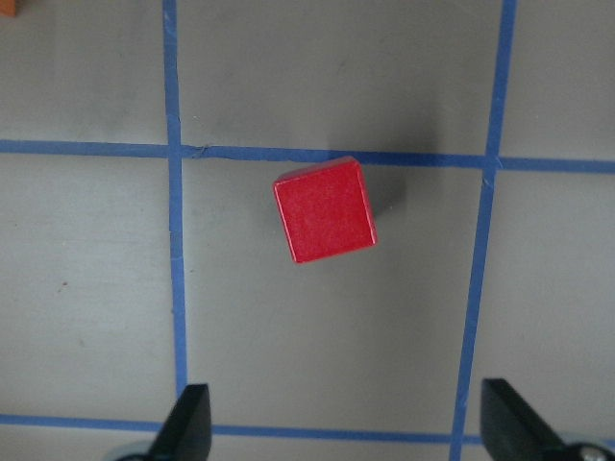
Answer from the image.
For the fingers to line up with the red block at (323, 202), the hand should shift 4 millimeters to the left.
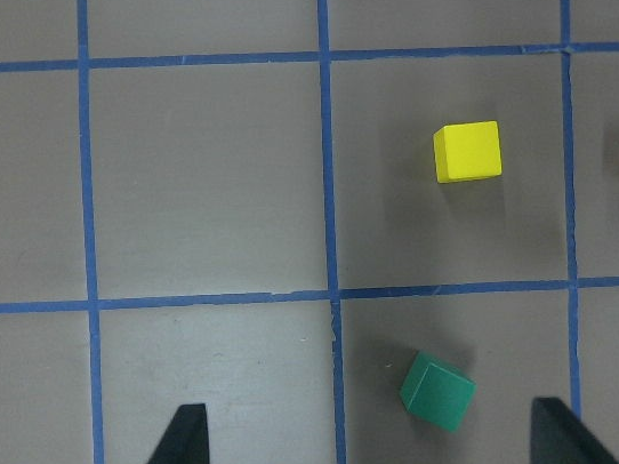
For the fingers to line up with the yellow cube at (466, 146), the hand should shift 114 millimeters to the right.
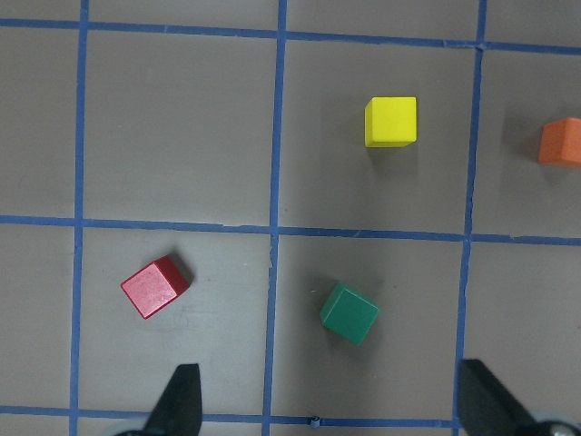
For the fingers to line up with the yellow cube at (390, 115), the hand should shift 94 millimeters to the right.
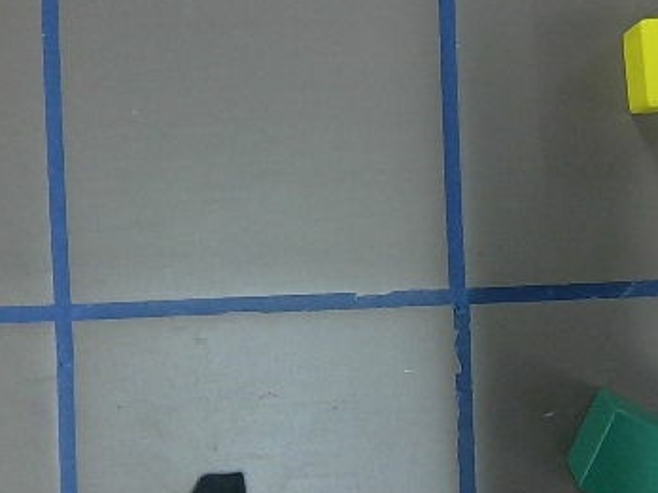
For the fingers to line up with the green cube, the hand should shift 90 millimeters to the right.
